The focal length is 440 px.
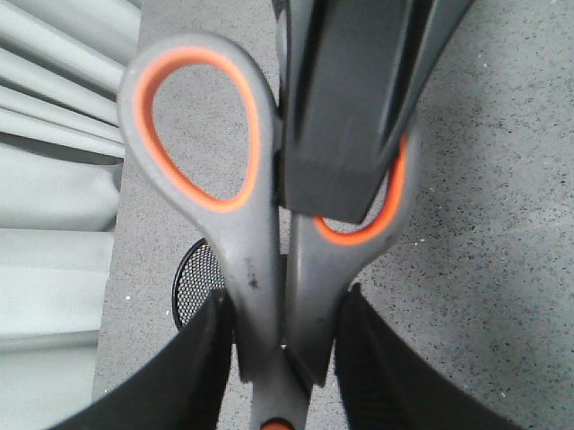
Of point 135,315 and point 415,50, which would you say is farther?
point 135,315

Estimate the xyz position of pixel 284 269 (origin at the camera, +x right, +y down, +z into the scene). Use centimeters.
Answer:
(-0.1, 1.7, 10.7)

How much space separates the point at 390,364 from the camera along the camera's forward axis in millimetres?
79

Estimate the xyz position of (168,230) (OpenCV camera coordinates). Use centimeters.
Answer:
(-14.5, 4.1, 53.8)

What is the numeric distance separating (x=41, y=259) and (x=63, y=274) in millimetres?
32

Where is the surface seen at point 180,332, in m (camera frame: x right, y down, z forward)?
(-0.021, 0.027, 0.087)

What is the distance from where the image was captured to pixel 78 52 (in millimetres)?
612

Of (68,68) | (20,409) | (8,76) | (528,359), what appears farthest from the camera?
(68,68)

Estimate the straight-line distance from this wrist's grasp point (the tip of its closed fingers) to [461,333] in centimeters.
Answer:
24.7

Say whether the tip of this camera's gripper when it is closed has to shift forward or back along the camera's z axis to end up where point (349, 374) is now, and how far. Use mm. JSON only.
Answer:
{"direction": "back", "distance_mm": 25}

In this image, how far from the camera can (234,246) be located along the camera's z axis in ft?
0.331

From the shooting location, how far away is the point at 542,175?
1.035 ft

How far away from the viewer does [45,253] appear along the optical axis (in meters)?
0.511

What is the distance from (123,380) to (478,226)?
0.420 m

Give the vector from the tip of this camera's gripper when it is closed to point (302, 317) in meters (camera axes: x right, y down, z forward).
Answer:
(0.004, -0.005, -0.012)

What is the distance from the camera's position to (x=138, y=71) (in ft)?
0.311

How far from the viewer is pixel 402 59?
0.302 ft

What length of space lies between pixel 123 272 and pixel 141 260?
3.5cm

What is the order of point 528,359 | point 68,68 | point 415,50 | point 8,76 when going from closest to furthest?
point 415,50 → point 528,359 → point 8,76 → point 68,68

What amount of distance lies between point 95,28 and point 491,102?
582 mm

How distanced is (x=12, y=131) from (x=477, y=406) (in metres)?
0.593

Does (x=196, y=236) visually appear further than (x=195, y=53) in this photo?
Yes

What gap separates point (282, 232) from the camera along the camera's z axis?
0.416 metres

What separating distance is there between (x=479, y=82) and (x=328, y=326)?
0.315 metres

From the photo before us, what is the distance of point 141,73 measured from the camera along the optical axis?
0.095 metres

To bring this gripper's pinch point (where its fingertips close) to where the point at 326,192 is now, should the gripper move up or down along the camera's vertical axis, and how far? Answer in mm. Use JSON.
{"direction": "up", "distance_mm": 34}
